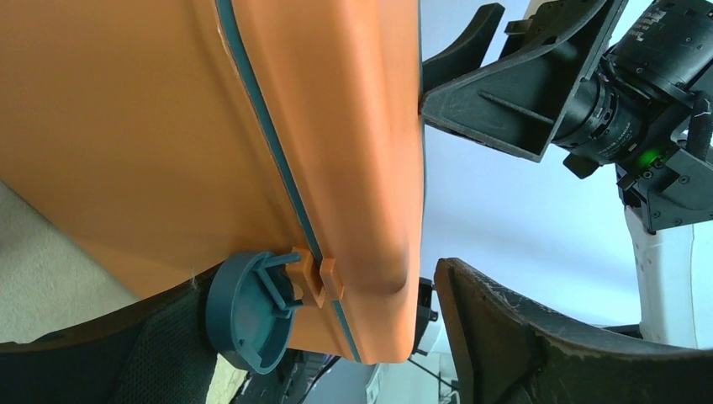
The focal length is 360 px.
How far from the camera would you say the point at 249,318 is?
12.2 centimetres

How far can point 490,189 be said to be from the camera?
2.142 ft

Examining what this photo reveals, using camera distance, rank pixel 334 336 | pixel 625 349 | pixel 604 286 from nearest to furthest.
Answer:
pixel 625 349, pixel 334 336, pixel 604 286

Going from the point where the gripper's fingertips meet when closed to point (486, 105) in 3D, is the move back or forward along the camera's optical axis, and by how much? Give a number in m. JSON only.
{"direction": "forward", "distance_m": 0.056}

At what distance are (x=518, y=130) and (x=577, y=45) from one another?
54mm

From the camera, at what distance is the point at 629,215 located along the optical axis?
32.0cm

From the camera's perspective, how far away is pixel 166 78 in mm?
92

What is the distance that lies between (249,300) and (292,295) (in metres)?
0.019

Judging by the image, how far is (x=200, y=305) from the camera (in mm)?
110

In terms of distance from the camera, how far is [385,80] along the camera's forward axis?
0.099 m

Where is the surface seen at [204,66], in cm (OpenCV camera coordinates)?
(-3.9, -3.4, 8.8)

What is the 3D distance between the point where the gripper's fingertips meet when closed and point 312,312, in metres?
0.032

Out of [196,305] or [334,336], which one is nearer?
[196,305]

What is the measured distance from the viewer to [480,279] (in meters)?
0.118

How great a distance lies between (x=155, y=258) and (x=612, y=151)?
29.7cm

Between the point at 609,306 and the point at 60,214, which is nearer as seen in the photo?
the point at 60,214

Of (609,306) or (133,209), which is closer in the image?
(133,209)

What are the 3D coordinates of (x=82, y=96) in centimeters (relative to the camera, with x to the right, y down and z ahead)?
(-8.0, -3.1, 10.2)

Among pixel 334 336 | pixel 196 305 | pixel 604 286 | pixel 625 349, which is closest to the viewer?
pixel 625 349

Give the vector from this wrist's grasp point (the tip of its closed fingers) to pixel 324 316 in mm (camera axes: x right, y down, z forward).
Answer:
(-9, 26, 16)

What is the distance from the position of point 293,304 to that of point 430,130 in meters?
0.539

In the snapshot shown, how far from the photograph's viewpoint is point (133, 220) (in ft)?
0.458

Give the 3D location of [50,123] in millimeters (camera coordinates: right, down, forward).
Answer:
(-97, -26, 112)

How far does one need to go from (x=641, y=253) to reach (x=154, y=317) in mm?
382

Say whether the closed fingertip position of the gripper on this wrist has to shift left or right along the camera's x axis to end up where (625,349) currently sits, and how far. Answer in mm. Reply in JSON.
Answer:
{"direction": "right", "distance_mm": 50}

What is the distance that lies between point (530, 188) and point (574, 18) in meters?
0.487

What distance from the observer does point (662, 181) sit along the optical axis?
0.849 feet
